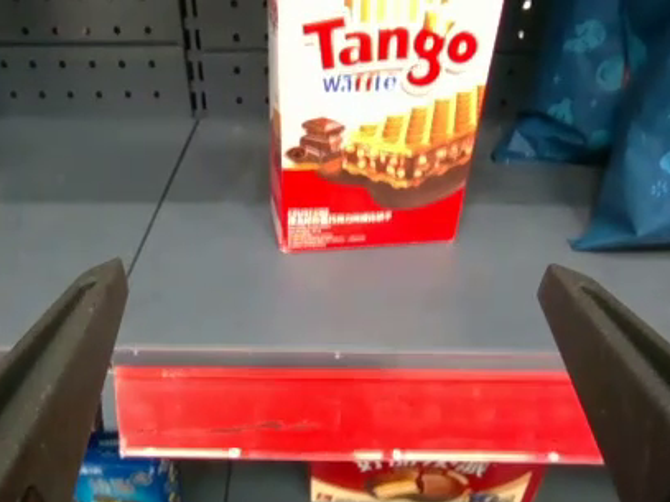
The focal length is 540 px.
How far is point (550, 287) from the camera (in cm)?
11.7
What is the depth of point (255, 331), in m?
0.278
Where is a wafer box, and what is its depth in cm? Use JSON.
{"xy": [382, 114], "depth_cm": 28.9}
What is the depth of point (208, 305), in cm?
29.2
